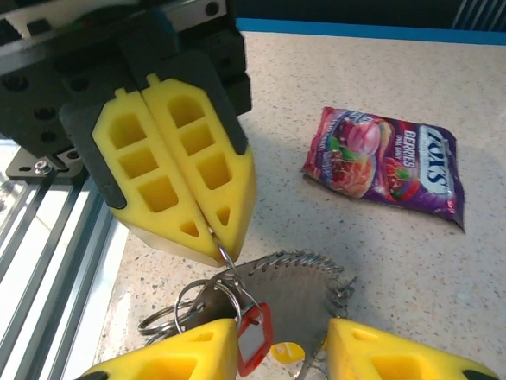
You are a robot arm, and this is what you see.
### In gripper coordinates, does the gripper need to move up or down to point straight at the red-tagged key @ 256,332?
Shift down.

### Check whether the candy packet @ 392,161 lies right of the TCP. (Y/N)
Y.

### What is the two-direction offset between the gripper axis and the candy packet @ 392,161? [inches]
Shift 4.3 inches to the right and 1.2 inches down.

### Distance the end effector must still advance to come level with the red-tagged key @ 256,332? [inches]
About 1.0 inches along the axis.

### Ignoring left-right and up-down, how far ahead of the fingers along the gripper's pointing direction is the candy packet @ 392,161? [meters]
I'd say 0.248 meters.

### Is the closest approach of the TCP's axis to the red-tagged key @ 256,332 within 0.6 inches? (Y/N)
N.

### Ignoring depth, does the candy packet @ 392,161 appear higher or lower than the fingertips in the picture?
The candy packet @ 392,161 is higher in the picture.

